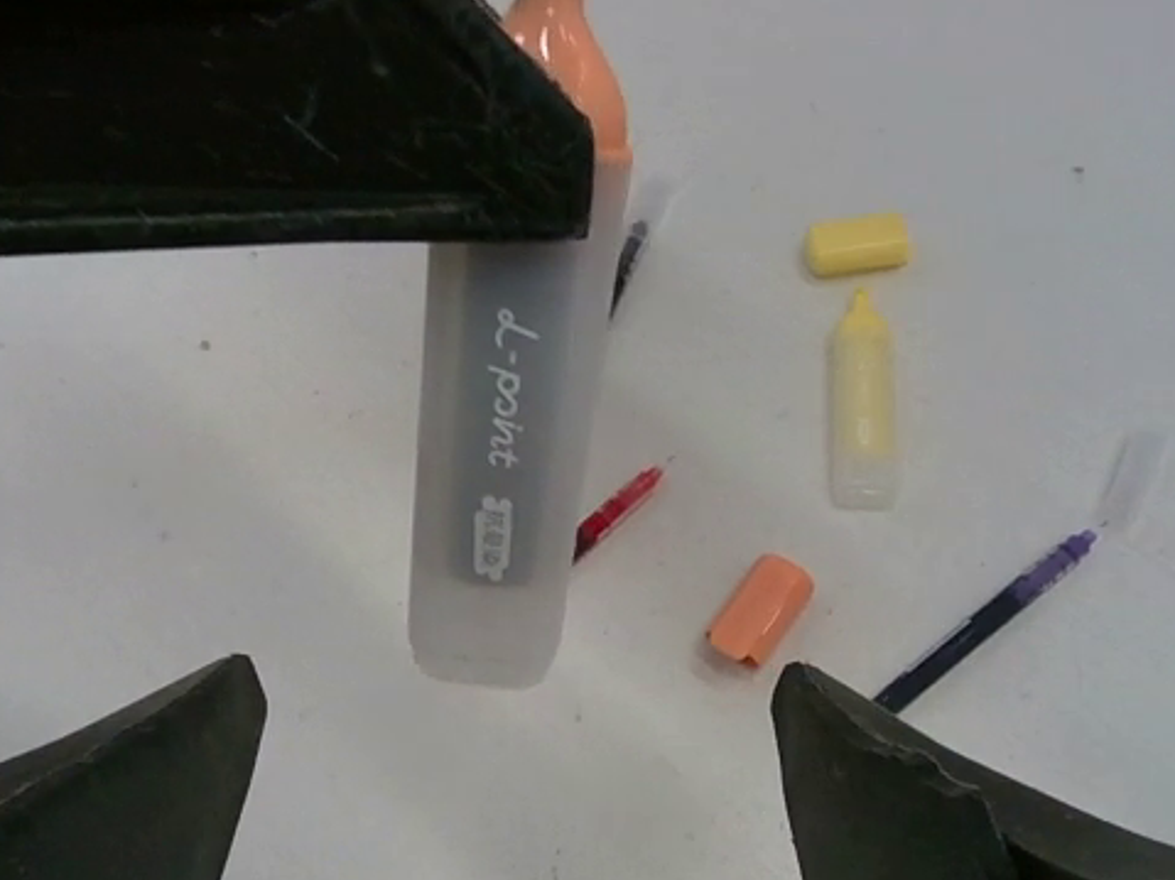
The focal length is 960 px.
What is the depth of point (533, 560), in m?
0.13
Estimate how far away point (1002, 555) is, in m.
0.35
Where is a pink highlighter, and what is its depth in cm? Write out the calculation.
Pixel: (518, 310)
Edges: (428, 316), (605, 343)
Size in the image = √((605 - 428)² + (343 - 316)²) = 179 px
Actual size ≈ 2.2 cm
Distance from the camera = focal length · actual size / size in the image = 960 · 2.2 / 179 = 11.8 cm
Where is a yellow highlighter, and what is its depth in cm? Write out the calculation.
Pixel: (862, 405)
Edges: (830, 399), (894, 399)
Size in the image = 894 - 830 = 64 px
Actual size ≈ 2.4 cm
Distance from the camera = focal length · actual size / size in the image = 960 · 2.4 / 64 = 36.0 cm
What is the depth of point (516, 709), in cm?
35.7
